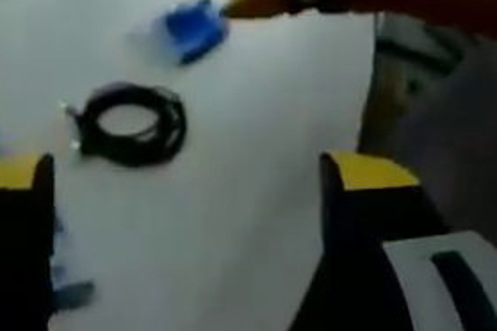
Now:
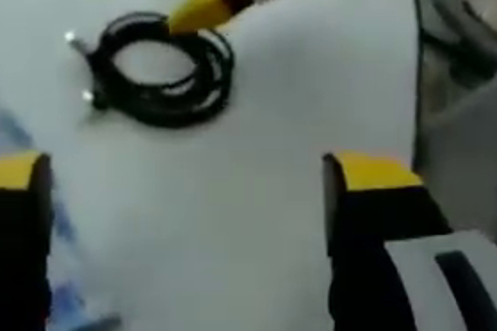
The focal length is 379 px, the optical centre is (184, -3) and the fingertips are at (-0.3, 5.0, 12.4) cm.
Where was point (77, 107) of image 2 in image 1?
[70, 153]
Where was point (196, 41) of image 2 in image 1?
[160, 100]
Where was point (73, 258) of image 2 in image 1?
[66, 252]
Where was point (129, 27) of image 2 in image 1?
[108, 94]
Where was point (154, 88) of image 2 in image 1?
[126, 138]
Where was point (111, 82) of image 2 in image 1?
[94, 135]
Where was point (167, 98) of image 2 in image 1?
[136, 144]
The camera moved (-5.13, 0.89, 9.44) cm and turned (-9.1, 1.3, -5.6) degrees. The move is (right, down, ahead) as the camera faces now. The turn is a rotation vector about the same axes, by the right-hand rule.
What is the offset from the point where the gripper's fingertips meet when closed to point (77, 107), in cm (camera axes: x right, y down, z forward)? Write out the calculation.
Match in image 1: (70, 153)
Lens distortion: too large to triangulate
Depth ≈ 23.5 cm
Right of the camera ≈ -7.0 cm
Down from the camera ≈ 7.3 cm
Offset = (right, down, depth) − fingertips = (-7.0, 7.3, 23.5) − (-0.3, 5.0, 12.4) = (-6.7, 2.3, 11.1) cm
Is that point where the fingertips would close? no
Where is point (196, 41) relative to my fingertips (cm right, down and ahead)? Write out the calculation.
Match in image 1: (160, 100)
Lens distortion: small
Without the rotation = (160, 100) rotated by (9.1, -1.3, 5.6) degrees = (145, 35)
Shift in x = 145 − 196 = -51 px
Pixels from centre = 145 − 184 = -39 px
Depth = (focal length × move right − pixels from centre × move ahead) ÷ shift = (379 × (-5.13) − (-39) × 9.44) ÷ (-51) = (-1944.27 − (-368.16)) ÷ (-51) = -1576.11 ÷ (-51) = 30.9 cm
Right of the camera = (x − centre x) × depth ÷ focal length = (196 − 184) × 30.9 ÷ 379 = 1.0 cm
Down from the camera = (y − centre y) × depth ÷ focal length = (41 − (-3)) × 30.9 ÷ 379 = 3.6 cm
Offset = (right, down, depth) − fingertips = (1.0, 3.6, 30.9) − (-0.3, 5.0, 12.4) = (1.3, -1.4, 18.5) cm
Is that point where the fingertips would close? no
